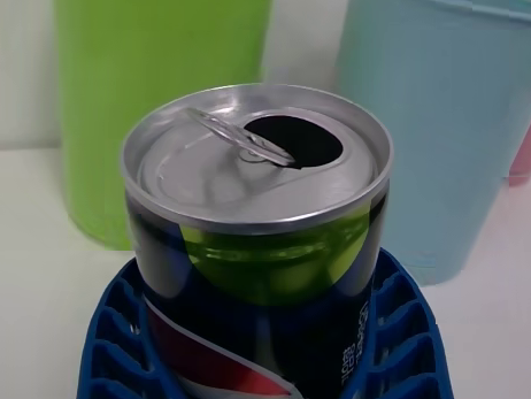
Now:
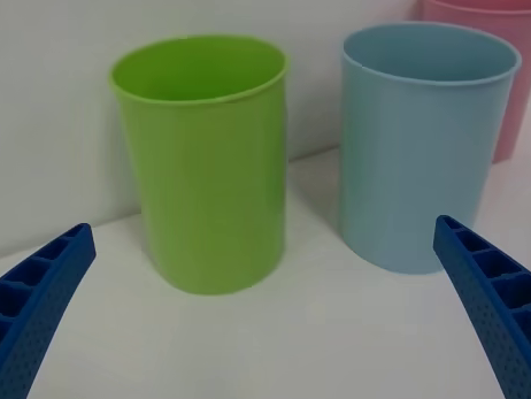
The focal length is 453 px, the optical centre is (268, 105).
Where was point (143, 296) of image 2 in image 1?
[38, 230]
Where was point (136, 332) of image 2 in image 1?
[10, 270]
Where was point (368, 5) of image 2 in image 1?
out of view
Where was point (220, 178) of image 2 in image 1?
[160, 81]
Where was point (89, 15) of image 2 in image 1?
out of view
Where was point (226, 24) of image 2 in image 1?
out of view
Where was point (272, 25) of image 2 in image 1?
out of view
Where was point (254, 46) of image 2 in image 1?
out of view
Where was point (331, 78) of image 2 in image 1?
[335, 44]
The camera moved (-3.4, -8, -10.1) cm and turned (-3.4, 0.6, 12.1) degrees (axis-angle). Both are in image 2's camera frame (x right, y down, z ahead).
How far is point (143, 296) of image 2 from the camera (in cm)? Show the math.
In image 1: (38, 230)
Lens distortion: small
Without the rotation = (38, 230) rotated by (3.4, -0.6, -12.1) degrees = (64, 247)
Shift in x = 64 - 143 = -79 px
Pixels from centre = 64 - 268 = -204 px
Depth = (focal length * move right - pixels from centre * move ahead) / shift = (453 * (-3.4) - (-204) * (-10.1)) / (-79) = (-1540.2 - 2060.4) / (-79) = -3600.6 / (-79) = 45.6 cm
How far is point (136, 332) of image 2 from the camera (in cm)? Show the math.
In image 1: (10, 270)
Lens distortion: small
Without the rotation = (10, 270) rotated by (3.4, -0.6, -12.1) degrees = (47, 291)
Shift in x = 47 - 136 = -89 px
Pixels from centre = 47 - 268 = -221 px
Depth = (focal length * move right - pixels from centre * move ahead) / shift = (453 * (-3.4) - (-221) * (-10.1)) / (-89) = (-1540.2 - 2232.1) / (-89) = -3772.3 / (-89) = 42.4 cm
